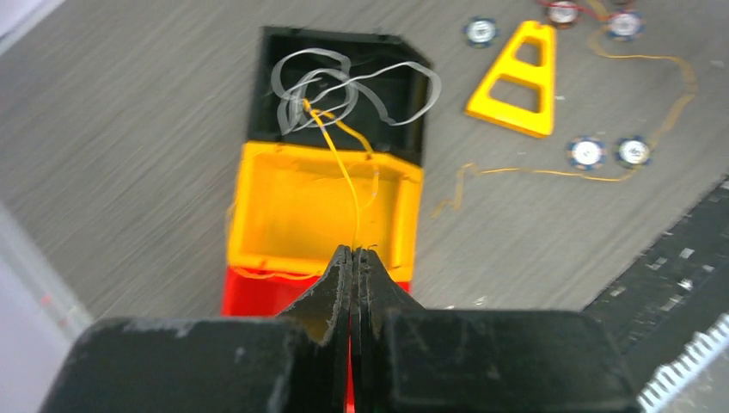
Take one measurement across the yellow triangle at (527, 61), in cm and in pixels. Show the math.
Actual span ≈ 12.8 cm
Edge pixels: (506, 126), (540, 24)
Span in pixels = √((540 - 506)² + (126 - 24)²) = 108 px
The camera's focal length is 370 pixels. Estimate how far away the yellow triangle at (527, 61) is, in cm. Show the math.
Distance from the camera = focal length × actual span / span in pixels = 370 × 12.8 / 108 = 43.9 cm
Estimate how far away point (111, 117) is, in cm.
45.4
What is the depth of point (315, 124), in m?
0.436
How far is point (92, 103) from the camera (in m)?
0.456
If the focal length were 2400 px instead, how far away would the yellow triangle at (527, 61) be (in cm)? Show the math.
Distance from the camera = focal length × actual span / span in pixels = 2400 × 12.8 / 108 = 284.4 cm
